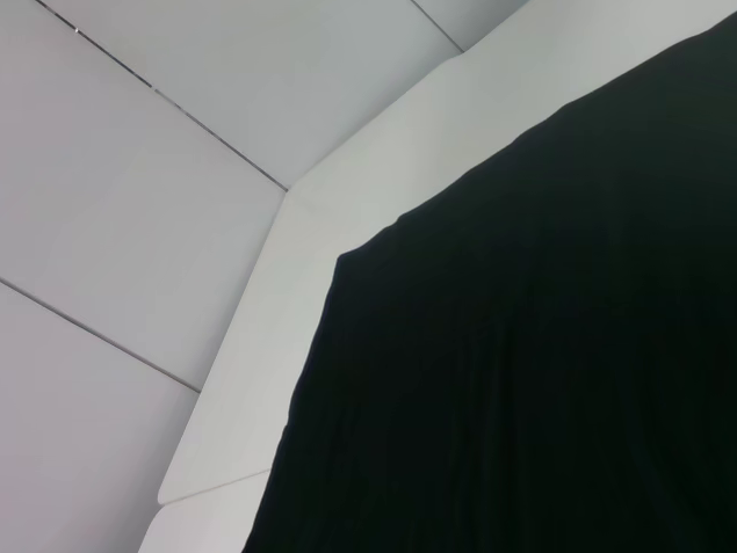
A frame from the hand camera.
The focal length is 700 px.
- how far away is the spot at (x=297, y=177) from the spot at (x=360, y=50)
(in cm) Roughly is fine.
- 28 cm
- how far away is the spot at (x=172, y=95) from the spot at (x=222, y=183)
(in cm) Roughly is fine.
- 16 cm
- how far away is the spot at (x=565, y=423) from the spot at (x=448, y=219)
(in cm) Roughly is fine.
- 32 cm
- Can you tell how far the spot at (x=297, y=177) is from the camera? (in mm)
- 1258 mm
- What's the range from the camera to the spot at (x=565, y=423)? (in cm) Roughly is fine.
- 43 cm
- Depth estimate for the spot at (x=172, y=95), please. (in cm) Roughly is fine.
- 117 cm
